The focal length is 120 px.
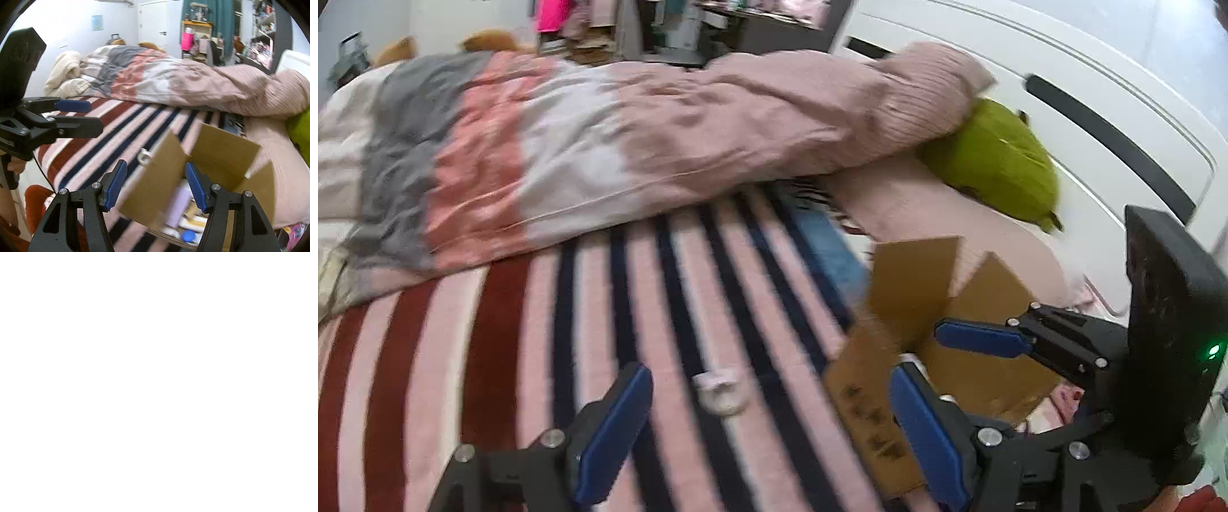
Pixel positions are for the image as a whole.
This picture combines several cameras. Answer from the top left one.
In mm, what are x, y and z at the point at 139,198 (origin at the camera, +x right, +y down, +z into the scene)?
(-18, 78, 125)

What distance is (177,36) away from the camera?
2104mm

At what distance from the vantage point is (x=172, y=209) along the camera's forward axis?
0.20 m

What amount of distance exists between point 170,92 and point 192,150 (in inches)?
12.87

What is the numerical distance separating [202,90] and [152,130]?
0.24m

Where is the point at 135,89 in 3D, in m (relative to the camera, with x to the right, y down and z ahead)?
(-0.085, -0.198, 0.521)

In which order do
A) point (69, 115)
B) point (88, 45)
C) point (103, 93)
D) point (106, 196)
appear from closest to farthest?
point (106, 196) < point (69, 115) < point (103, 93) < point (88, 45)

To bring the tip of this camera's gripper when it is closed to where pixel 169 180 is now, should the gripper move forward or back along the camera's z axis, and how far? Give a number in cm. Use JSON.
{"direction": "forward", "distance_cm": 5.2}

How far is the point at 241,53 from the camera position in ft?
4.20

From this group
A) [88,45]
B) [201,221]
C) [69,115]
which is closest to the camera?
[201,221]

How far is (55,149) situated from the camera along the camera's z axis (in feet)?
1.09

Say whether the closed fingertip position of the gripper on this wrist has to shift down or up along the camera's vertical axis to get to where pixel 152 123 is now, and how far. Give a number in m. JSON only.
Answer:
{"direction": "up", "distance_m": 0.069}

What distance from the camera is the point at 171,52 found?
2.45m

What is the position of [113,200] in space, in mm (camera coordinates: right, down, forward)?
(-30, 50, 74)

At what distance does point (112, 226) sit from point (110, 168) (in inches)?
6.34

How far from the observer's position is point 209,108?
19.74 inches

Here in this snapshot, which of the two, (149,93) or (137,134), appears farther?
(149,93)

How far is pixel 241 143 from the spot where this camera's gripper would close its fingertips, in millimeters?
150

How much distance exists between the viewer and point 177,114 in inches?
19.42

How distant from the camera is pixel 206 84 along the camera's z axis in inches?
15.97

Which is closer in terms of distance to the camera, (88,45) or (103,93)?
(103,93)

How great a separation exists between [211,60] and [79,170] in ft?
6.43

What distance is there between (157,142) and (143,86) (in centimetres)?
27.9

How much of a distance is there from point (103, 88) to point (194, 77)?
46.5 centimetres

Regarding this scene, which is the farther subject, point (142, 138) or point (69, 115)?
point (69, 115)

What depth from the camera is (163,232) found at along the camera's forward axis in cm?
18.5

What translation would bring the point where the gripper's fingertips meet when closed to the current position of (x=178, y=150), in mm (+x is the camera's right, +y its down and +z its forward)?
(40, -6, 70)
